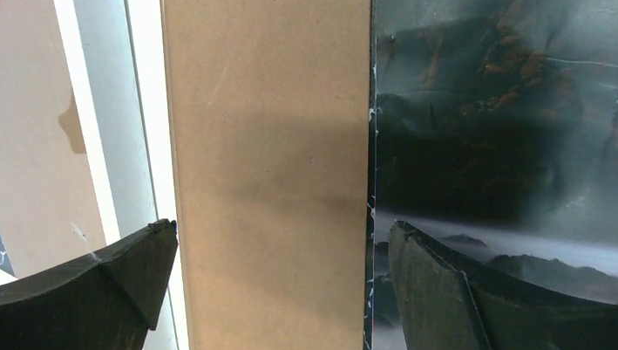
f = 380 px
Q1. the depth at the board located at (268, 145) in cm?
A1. 16.4cm

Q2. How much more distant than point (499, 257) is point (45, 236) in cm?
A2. 12.8cm

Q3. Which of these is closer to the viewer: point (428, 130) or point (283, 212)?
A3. point (428, 130)

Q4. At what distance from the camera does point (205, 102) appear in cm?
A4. 17.0cm

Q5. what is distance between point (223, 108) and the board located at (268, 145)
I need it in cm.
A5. 2.7cm

